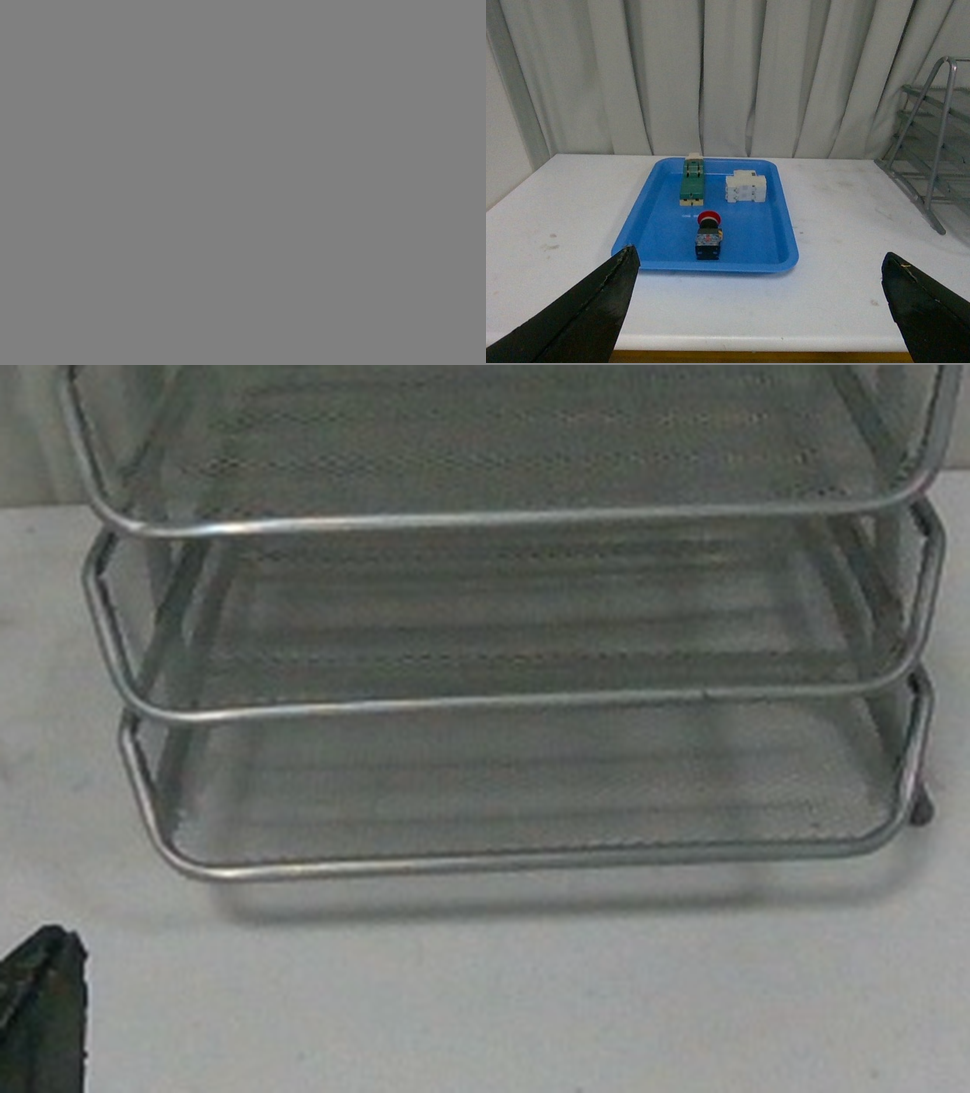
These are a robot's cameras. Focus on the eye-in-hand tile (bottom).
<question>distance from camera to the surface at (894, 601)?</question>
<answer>470 millimetres</answer>
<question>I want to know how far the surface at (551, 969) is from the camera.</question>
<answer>466 millimetres</answer>
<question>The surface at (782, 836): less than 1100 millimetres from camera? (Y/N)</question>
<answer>Y</answer>
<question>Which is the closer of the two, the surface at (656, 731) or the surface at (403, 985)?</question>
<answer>The surface at (403, 985)</answer>
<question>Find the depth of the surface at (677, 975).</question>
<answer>461 millimetres</answer>
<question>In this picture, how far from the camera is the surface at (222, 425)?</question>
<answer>581 millimetres</answer>
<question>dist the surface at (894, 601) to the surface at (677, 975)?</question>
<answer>145 millimetres</answer>
